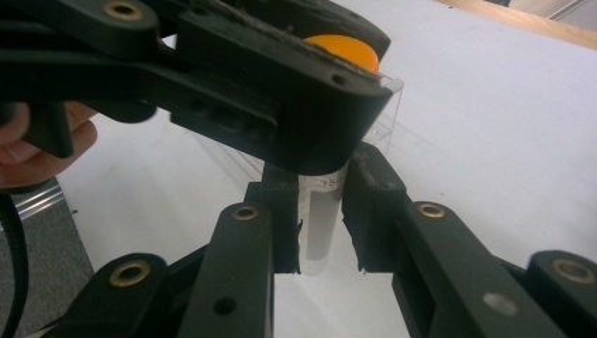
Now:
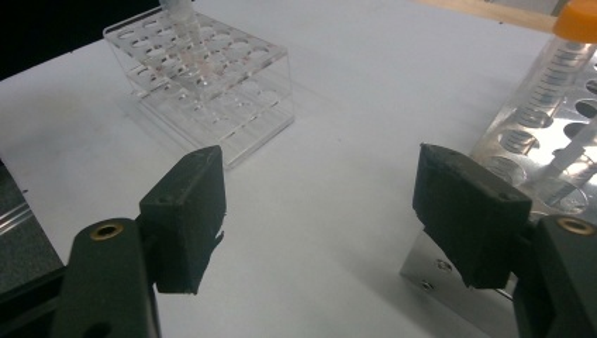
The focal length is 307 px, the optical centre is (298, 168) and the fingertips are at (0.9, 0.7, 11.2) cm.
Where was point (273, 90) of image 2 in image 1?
[374, 130]
